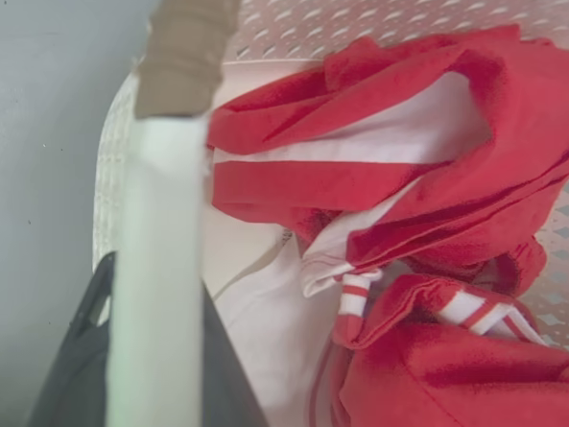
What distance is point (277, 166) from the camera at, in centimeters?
22 centimeters.

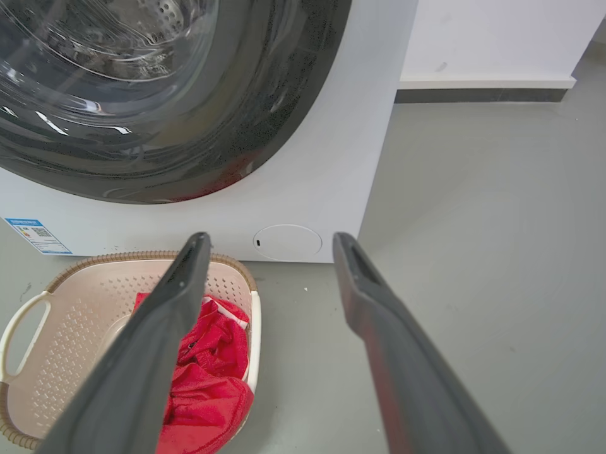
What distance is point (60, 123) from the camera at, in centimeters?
33 centimeters.

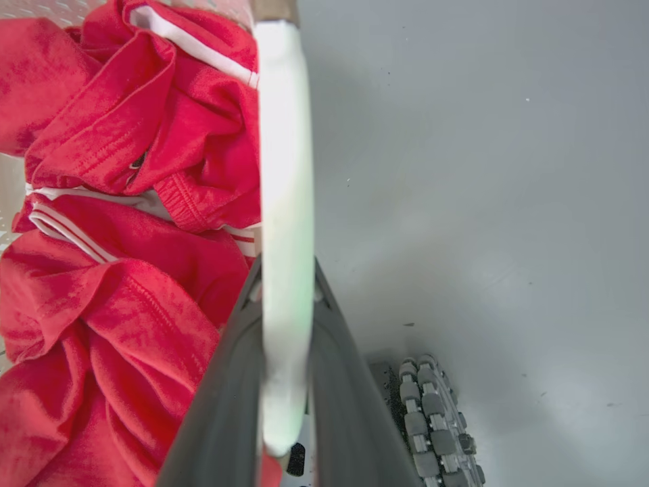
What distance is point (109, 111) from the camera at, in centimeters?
17 centimeters.

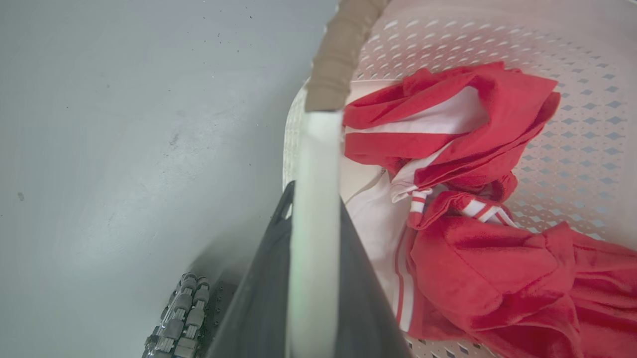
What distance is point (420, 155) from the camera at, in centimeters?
20 centimeters.

